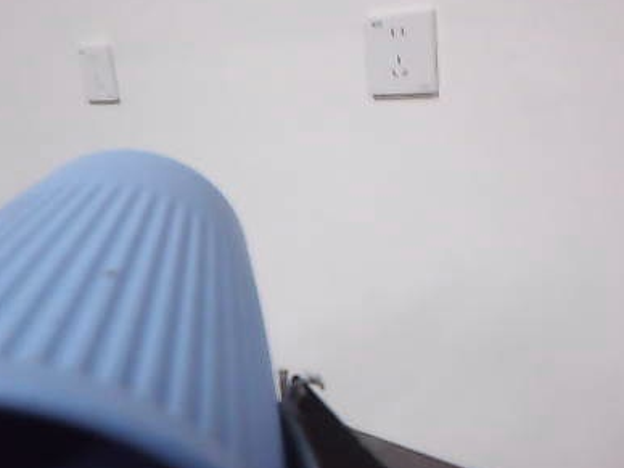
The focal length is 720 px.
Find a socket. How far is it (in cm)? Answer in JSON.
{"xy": [404, 53], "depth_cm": 77.1}
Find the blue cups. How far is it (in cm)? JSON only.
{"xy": [78, 341], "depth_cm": 8.5}
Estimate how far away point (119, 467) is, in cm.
15.3
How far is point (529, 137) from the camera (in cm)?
71.8
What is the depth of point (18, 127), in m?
1.308
